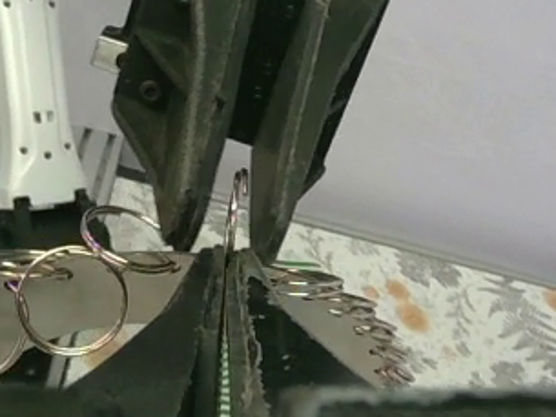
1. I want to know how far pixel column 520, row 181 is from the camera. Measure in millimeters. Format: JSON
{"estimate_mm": 931}
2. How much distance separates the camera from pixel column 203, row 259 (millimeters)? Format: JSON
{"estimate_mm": 134}
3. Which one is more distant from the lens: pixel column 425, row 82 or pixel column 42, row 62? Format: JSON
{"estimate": "pixel column 425, row 82"}
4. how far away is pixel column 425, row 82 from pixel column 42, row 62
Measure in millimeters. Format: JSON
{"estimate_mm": 471}
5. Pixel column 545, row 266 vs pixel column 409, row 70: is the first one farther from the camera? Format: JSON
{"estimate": true}
